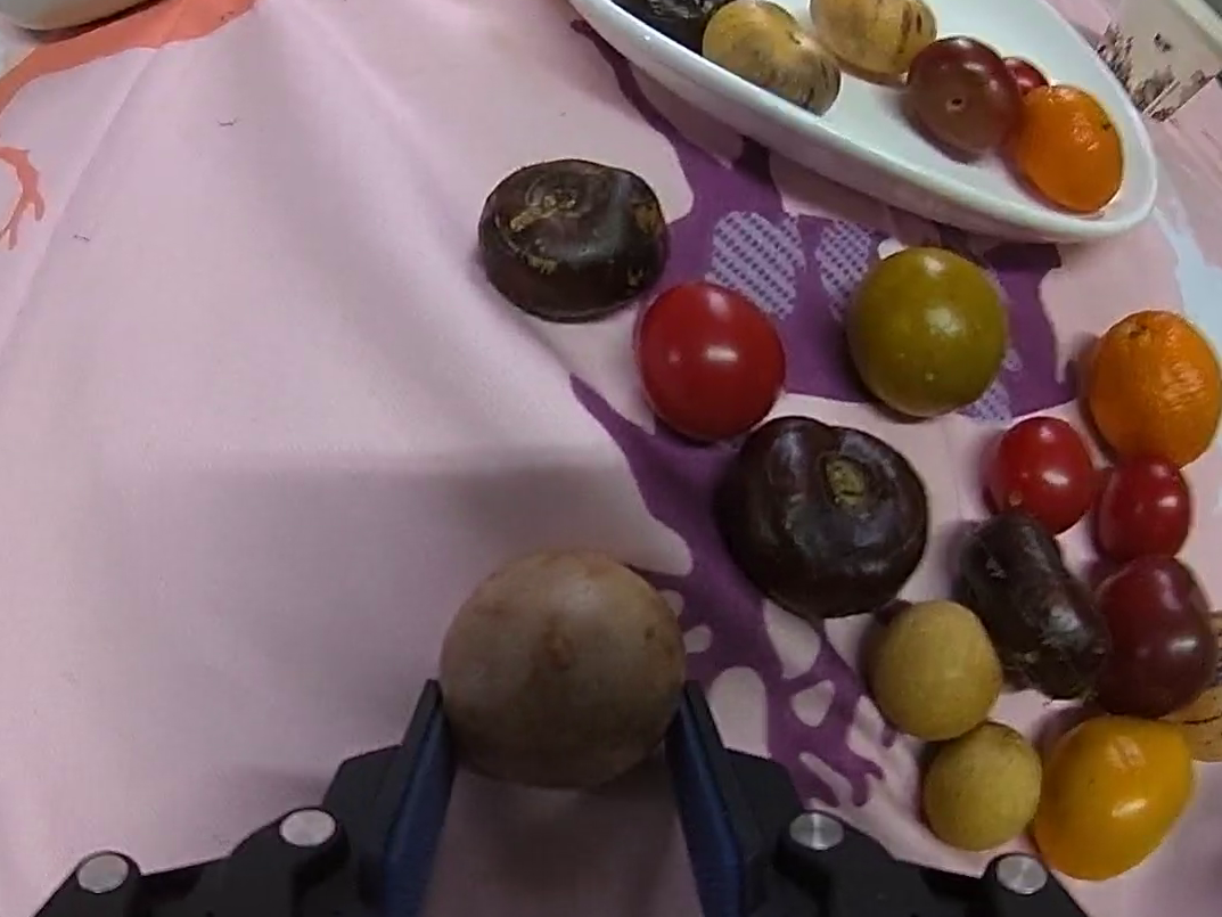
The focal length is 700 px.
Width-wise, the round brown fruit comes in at 4.0 cm.
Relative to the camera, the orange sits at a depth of 15.8 cm.
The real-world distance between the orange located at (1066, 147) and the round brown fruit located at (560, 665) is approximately 22.4 cm.
